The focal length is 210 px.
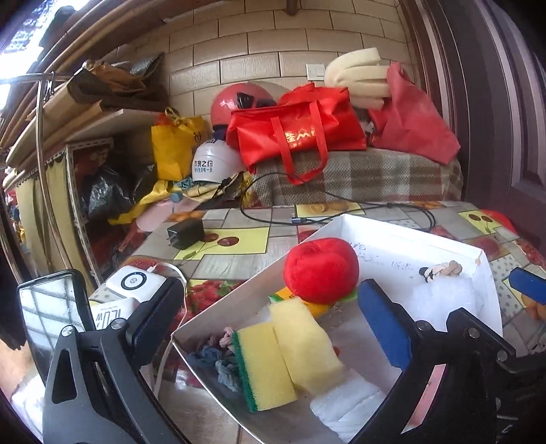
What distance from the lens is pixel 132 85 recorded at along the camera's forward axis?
22.88 inches

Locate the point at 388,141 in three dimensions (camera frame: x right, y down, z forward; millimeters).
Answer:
(376, -262, 559)

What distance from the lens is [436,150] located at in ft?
1.491

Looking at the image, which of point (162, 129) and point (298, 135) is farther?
point (162, 129)

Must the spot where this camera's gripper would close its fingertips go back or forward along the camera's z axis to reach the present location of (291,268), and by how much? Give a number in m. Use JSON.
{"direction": "forward", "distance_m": 0.036}

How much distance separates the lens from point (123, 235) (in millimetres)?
821

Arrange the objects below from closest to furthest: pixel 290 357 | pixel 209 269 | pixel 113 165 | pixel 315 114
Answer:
pixel 290 357
pixel 209 269
pixel 315 114
pixel 113 165

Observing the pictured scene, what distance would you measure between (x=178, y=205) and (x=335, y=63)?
70.1 centimetres

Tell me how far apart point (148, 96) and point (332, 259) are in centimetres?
95.9

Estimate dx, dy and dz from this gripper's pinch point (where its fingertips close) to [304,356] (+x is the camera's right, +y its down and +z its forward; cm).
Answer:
(1.9, 3.9, -3.1)

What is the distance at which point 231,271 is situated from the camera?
0.948 feet

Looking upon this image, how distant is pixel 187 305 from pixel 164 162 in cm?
61.9

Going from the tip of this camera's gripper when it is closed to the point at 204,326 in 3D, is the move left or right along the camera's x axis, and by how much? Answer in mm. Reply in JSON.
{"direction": "left", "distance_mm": 57}

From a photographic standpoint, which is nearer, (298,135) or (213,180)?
(298,135)

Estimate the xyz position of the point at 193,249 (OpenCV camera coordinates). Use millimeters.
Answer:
(-137, 45, 354)

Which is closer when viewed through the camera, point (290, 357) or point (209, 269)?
point (290, 357)

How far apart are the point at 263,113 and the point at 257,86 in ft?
0.687

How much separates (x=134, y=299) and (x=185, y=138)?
65.1 cm

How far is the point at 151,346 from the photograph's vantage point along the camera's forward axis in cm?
6.7

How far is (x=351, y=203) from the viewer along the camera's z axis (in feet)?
1.594

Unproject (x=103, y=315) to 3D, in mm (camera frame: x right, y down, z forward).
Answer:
(-167, 92, 146)

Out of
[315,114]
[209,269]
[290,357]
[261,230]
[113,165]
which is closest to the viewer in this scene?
[290,357]

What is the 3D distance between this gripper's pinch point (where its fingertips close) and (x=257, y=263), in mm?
175

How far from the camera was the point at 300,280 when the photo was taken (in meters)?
0.160

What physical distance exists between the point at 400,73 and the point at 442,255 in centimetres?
55.9

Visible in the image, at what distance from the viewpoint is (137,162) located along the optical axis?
850mm

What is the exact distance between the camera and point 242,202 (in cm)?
67.2
